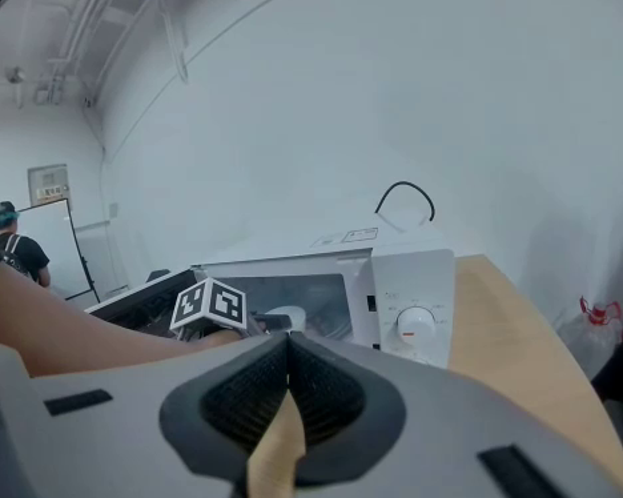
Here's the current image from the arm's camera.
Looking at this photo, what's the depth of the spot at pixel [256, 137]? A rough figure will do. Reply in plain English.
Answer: Roughly 0.78 m from the viewpoint.
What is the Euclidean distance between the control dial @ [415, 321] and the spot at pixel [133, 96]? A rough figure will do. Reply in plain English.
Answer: Around 2.16 m, point to point.
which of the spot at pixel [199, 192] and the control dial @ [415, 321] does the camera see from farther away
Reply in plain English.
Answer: That would be the spot at pixel [199, 192].
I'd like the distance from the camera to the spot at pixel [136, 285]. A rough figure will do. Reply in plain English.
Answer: It's about 1.71 m away.
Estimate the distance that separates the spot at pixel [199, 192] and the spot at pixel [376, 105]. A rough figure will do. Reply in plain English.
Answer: 0.97 m
